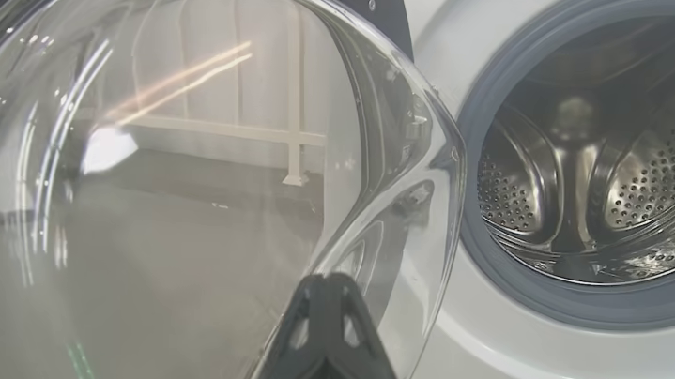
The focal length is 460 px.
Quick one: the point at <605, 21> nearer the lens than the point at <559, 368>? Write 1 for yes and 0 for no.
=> 1
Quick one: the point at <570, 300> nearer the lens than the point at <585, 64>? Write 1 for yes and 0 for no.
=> 0
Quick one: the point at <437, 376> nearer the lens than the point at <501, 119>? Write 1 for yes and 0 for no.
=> 0
